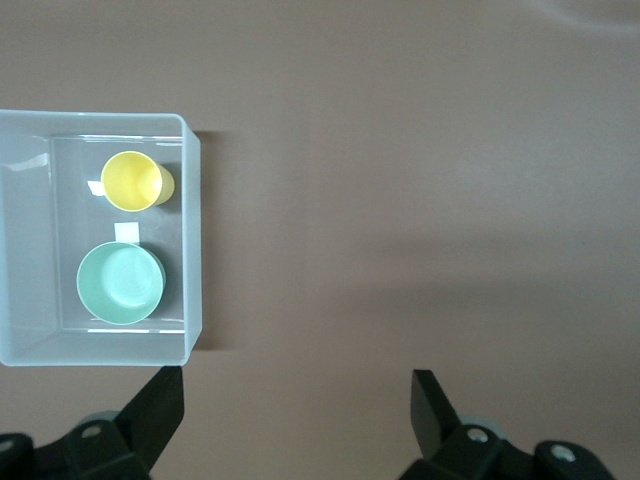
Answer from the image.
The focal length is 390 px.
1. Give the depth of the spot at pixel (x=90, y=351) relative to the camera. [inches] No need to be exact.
21 inches
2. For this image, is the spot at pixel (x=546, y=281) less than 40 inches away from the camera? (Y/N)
Y
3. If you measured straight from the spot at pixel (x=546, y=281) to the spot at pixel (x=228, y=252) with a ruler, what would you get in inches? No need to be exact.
20 inches
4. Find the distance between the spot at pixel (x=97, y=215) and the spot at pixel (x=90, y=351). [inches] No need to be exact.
8 inches
